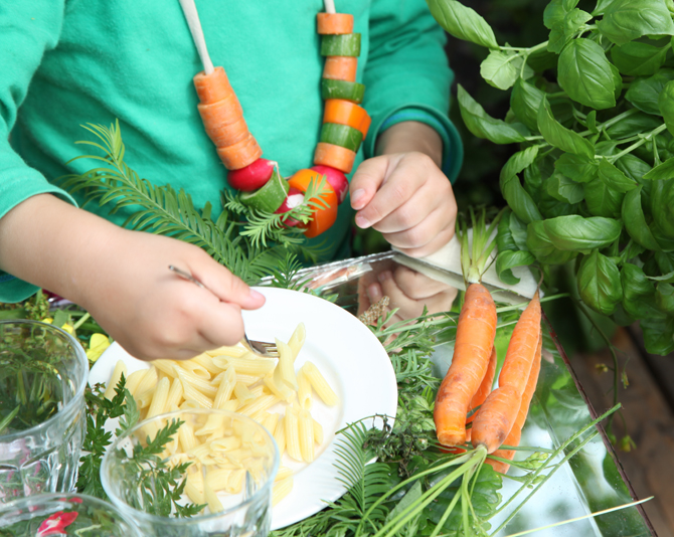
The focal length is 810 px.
Prompt: How far is the yellow pasta piece at pixel 246,364 from where the picture was taken? A rough figure will do.
Response: Around 52 centimeters.

Prompt: What is the maximum extent of the yellow pasta piece at pixel 246,364? A rough figure will do.
Response: Around 4 centimeters.

Prompt: If I'm looking through this camera, how far away is the metal fork at pixel 246,342? A rough figure will do.
Response: Around 52 centimeters.

